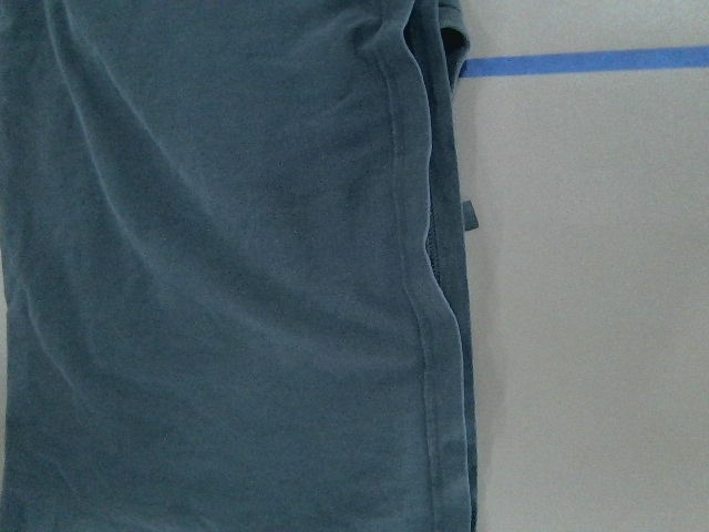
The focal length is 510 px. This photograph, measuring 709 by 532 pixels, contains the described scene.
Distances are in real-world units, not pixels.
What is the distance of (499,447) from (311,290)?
13.8 centimetres

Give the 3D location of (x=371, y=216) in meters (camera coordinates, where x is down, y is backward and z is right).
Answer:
(-0.027, -0.295, 0.009)

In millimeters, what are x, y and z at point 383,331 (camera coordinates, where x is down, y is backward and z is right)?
(39, -292, 16)

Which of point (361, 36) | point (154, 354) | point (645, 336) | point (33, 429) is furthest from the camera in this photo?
point (33, 429)

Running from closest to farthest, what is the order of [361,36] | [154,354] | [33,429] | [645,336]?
1. [645,336]
2. [361,36]
3. [154,354]
4. [33,429]

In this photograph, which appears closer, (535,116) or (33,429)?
(535,116)

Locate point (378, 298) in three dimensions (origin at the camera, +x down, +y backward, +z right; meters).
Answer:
(0.020, -0.293, 0.013)

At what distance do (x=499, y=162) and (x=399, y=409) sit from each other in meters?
0.148

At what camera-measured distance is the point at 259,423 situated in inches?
12.84

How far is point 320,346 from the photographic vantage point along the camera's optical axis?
0.306 metres

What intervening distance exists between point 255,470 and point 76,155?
0.250 m

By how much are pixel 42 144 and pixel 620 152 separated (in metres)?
0.380

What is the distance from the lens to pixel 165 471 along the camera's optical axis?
0.347 metres

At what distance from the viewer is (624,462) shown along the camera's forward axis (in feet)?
0.867

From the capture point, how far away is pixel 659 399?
0.257 m

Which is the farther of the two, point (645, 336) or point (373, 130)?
point (373, 130)

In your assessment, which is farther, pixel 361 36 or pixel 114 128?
pixel 114 128

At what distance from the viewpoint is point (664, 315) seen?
254 mm

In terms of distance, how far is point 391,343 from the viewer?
29.0 centimetres

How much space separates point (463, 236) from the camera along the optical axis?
27.8 centimetres

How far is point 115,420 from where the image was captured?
0.353 meters

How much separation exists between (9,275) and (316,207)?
9.88 inches

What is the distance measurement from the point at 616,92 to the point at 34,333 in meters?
0.408
